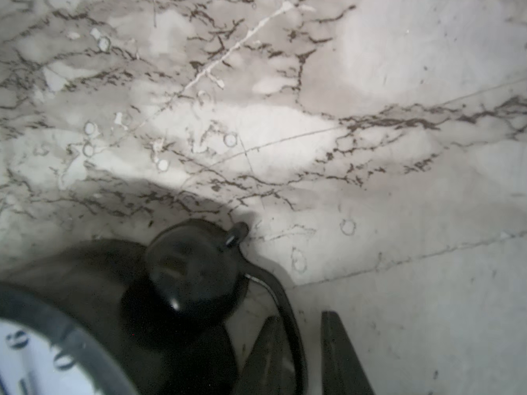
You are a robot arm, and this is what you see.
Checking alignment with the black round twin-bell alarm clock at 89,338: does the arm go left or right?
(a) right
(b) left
(b) left
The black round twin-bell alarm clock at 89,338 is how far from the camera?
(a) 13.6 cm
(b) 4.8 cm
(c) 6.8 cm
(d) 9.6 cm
(c) 6.8 cm
